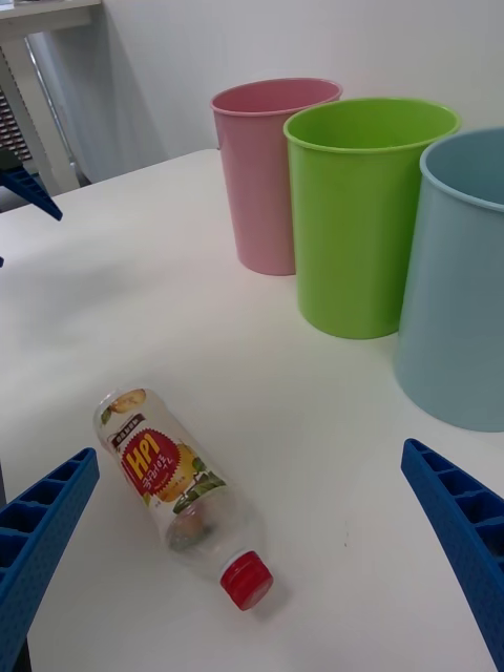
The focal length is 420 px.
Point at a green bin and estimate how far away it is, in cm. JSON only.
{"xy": [359, 213], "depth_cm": 39.4}
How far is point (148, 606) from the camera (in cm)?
30.9
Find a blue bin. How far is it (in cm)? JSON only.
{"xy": [463, 290], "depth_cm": 30.7}
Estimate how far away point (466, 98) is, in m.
0.518
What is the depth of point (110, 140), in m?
1.906
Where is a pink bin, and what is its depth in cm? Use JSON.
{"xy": [264, 174], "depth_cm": 51.9}
